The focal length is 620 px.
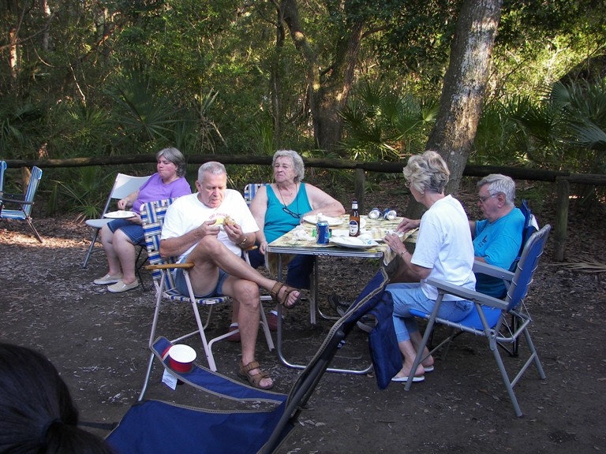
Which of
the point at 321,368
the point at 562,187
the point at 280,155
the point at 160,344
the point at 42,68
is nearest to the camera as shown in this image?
the point at 321,368

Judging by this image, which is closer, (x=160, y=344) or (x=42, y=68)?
(x=160, y=344)

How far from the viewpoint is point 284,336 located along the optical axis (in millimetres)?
4387

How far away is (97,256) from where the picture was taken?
6727 millimetres

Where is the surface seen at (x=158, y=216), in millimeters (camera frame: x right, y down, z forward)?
(-1028, -76, 4387)

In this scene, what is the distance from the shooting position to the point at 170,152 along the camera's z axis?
557 centimetres

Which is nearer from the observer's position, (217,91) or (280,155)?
(280,155)

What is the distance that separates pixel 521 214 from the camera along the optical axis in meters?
3.83

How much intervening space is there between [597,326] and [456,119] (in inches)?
83.9

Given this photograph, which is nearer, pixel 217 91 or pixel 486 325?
pixel 486 325

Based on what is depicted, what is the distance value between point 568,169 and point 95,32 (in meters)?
12.8

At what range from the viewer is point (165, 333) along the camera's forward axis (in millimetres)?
4465

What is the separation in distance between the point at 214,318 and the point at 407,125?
4312 mm

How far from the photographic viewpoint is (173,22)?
9.17 m

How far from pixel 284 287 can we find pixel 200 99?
5.80 m

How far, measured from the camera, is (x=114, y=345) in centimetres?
423

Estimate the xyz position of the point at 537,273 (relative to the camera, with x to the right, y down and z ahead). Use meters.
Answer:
(2.21, 0.44, 5.81)

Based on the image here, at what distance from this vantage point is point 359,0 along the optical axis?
316 inches

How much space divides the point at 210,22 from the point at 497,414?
7950 mm

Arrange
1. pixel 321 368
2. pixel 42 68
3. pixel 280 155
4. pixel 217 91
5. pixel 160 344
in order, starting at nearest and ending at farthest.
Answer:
pixel 321 368
pixel 160 344
pixel 280 155
pixel 217 91
pixel 42 68

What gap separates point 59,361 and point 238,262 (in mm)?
1348

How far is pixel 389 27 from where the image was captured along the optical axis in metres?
8.63

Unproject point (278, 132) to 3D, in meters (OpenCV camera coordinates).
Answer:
(-0.38, -1.52, 9.85)
